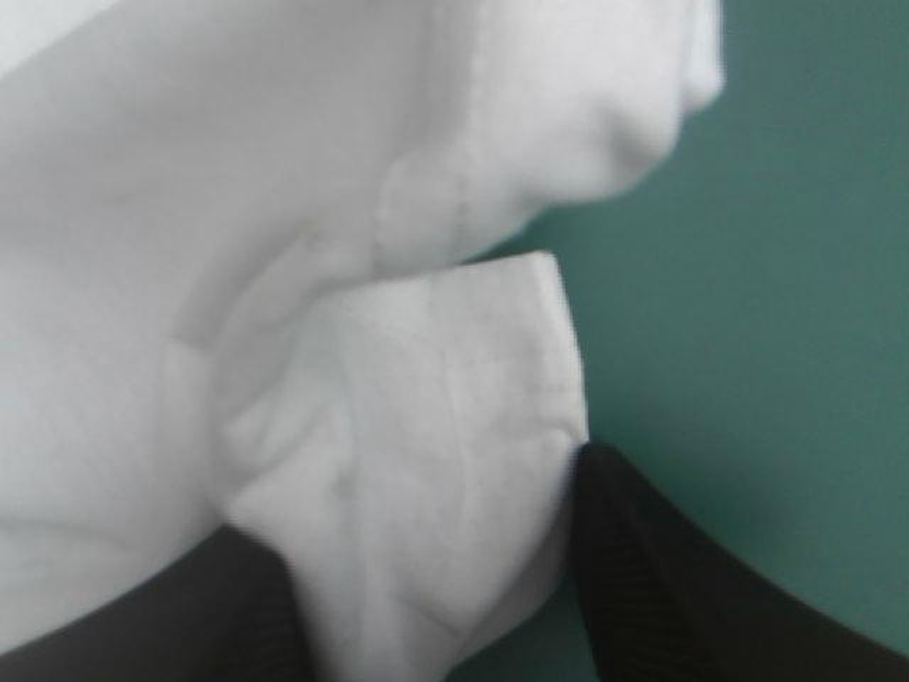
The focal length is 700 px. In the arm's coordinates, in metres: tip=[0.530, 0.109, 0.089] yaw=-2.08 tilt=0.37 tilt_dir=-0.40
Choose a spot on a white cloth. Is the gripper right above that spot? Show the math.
White cloth: at (219, 162)
Spot straight below the gripper: (461, 491)
Offset right in the picture ≈ -0.045 m
Offset up in the picture ≈ 0.058 m
Picture right, in the arm's axes = (cos(yaw), sin(yaw)) = (cos(-2.08), sin(-2.08)) = (-0.487, -0.873)
Picture up, in the arm's axes = (-sin(yaw), cos(yaw)) = (0.873, -0.487)
Move = offset right × picture right + offset up × picture up = -0.045 × (-0.487, -0.873) + 0.058 × (0.873, -0.487) = (0.073, 0.011) m
Goal = tip + move = (0.530, 0.109) + (0.073, 0.011) = (0.603, 0.120) m
Distance to move = √(0.073² + 0.011²) = 0.074 m
Lined up (within 0.02 m)? 0.074 ≥ 0.02, so no
